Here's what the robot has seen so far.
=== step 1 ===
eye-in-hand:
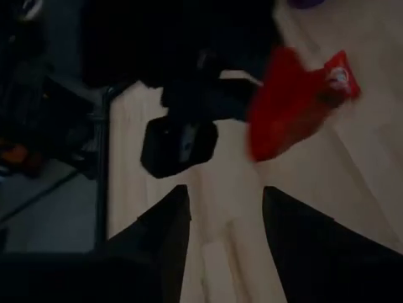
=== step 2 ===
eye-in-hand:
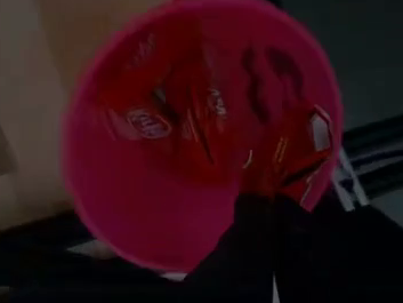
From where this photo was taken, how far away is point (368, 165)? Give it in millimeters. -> Around 350 mm.
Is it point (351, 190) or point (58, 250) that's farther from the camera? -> Point (58, 250).
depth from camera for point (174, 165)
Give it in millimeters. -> It's roughly 284 mm from the lens.
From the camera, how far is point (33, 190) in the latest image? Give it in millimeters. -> Somewhere near 288 mm.
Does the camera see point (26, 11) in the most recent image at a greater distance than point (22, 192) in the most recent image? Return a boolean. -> false
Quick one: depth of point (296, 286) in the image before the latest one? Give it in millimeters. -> Depth: 78 mm.
